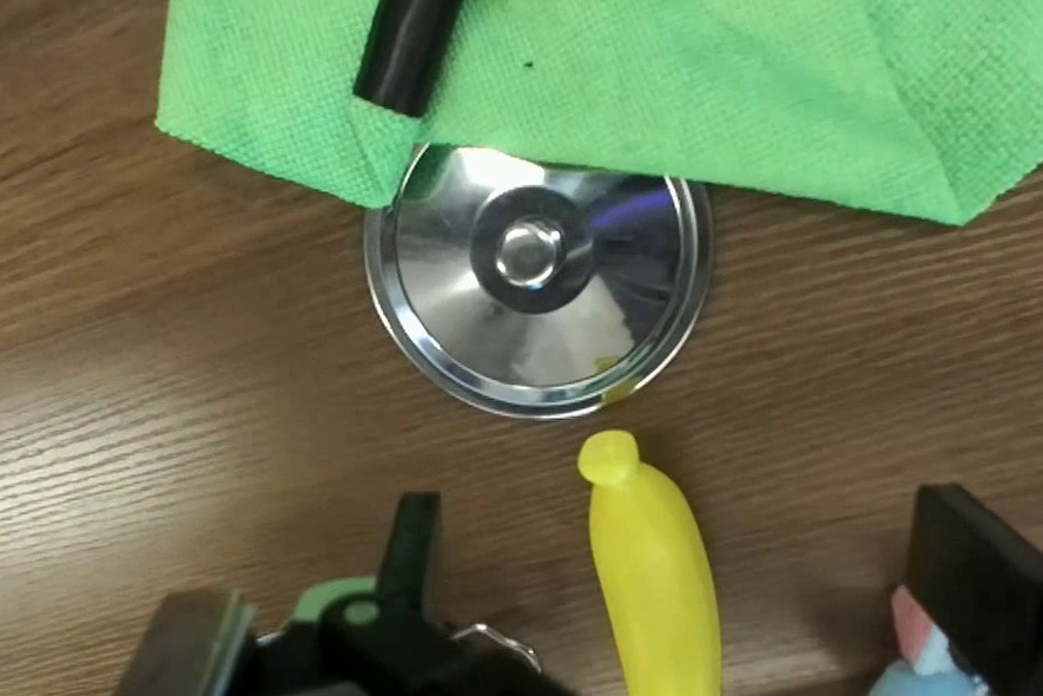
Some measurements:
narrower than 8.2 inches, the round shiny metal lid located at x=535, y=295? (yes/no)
yes
